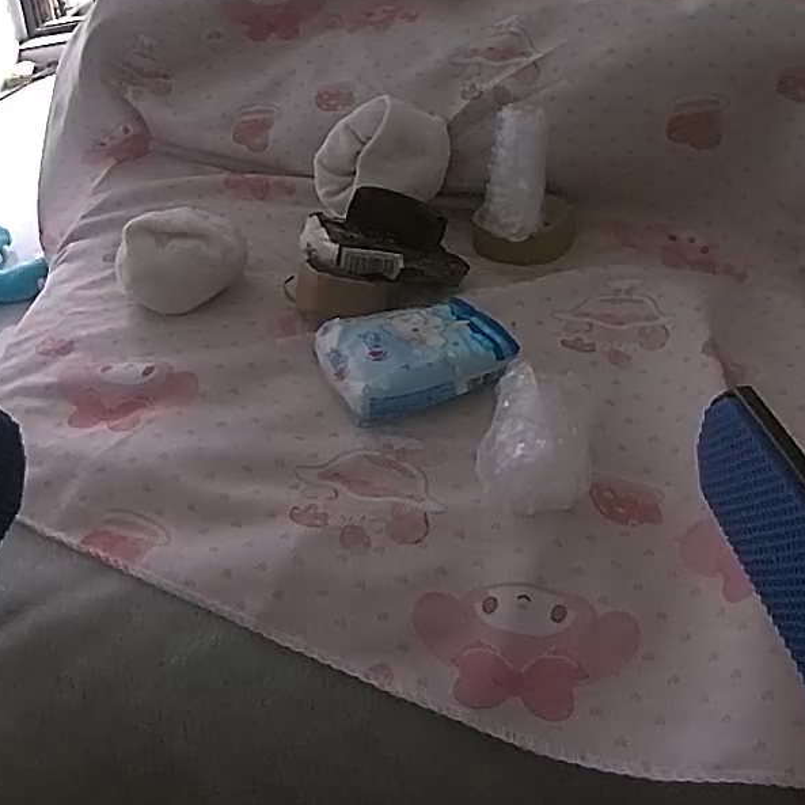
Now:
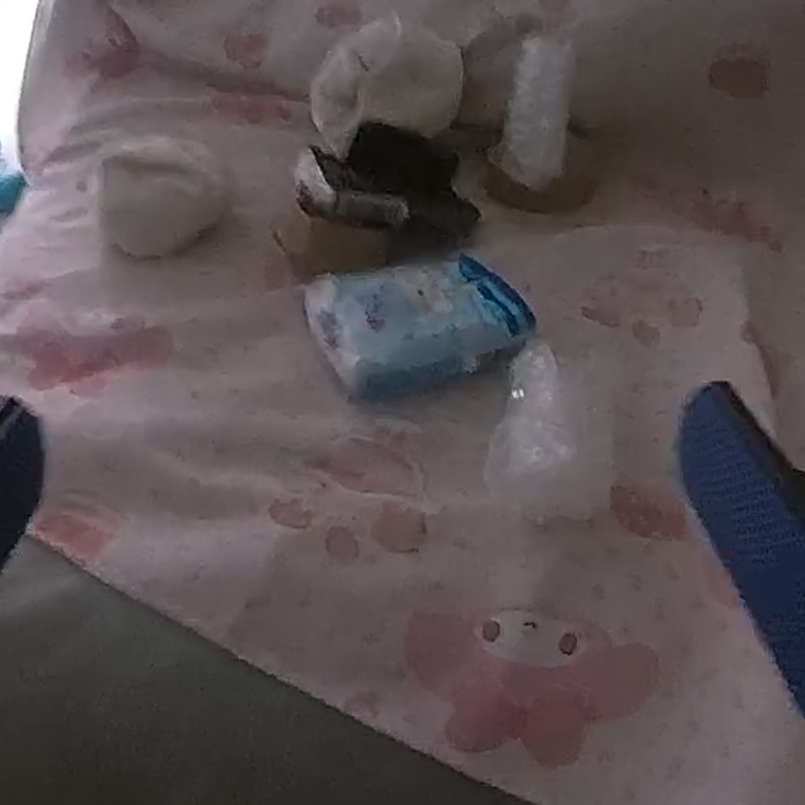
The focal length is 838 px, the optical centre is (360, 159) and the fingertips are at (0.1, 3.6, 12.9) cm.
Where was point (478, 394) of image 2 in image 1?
[469, 411]
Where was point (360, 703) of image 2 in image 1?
[376, 672]
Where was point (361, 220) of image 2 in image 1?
[362, 273]
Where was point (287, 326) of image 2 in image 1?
[299, 366]
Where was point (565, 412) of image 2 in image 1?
[545, 416]
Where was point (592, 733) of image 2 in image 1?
[583, 690]
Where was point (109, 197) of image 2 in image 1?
[136, 263]
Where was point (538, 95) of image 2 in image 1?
[516, 160]
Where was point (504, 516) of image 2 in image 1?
[496, 509]
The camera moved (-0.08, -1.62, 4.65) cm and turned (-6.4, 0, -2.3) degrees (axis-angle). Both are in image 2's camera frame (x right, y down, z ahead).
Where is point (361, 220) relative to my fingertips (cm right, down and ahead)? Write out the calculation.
Match in image 1: (362, 273)
Lens distortion: small
With the camera's turn undone = (362, 273) rotated by (6.4, 0, 2.3) degrees = (359, 179)
Parallax in y = 179 - 220 = -41 px
Pixels from centre = 179 - 159 = 20 px
Depth = (focal length * move down - pixels from centre * move ahead) / parallax = (838 * (-1.62) - 20 * 4.65) / (-41) = (-1357.56 - 93) / (-41) = -1450.56 / (-41) = 35.4 cm
Right of the camera = (x - centre x) * depth / focal length = (361 - 360) * 35.4 / 838 = 0.0 cm
Down from the camera = (y - centre y) * depth / focal length = (220 - 159) * 35.4 / 838 = 2.6 cm
From the fingertips = (right, down, depth) - fingertips = (0.0, 2.6, 35.4) - (0.1, 3.6, 12.9) = (-0.1, -1.0, 22.5) cm
Is that point where the fingertips would close? no
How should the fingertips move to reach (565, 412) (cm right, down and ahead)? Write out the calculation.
Match in image 1: (545, 416)
Lens distortion: large, but it mostly cancels out here
With the camera's turn undone = (545, 416) rotated by (6.4, 0, 2.3) degrees = (532, 324)
Parallax in y = 324 - 412 = -88 px
Pixels from centre = 324 - 159 = 165 px
Depth = (focal length * move down - pixels from centre * move ahead) / parallax = (838 * (-1.62) - 165 * 4.65) / (-88) = (-1357.56 - 767.25) / (-88) = -2124.81 / (-88) = 24.1 cm
Right of the camera ≈ 6.3 cm
Down from the camera ≈ 7.7 cm
From the fingertips = (right, down, depth) - fingertips = (6.3, 7.7, 24.1) - (0.1, 3.6, 12.9) = (6.2, 4.1, 11.2) cm
Is that point where the fingertips would close? no
